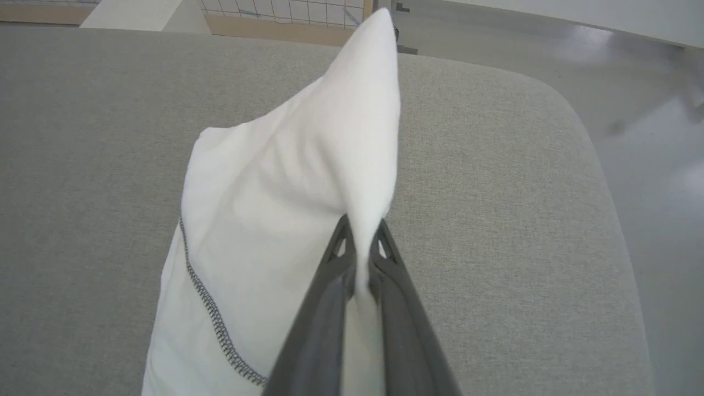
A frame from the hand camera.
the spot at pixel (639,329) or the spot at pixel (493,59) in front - The spot at pixel (639,329)
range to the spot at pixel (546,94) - 11.6 inches
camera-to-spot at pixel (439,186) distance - 8.8 inches
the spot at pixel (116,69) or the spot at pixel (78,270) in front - The spot at pixel (78,270)
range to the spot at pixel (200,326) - 6.3 inches
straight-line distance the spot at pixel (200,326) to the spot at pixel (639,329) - 12.3 inches
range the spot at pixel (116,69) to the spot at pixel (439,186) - 12.8 inches
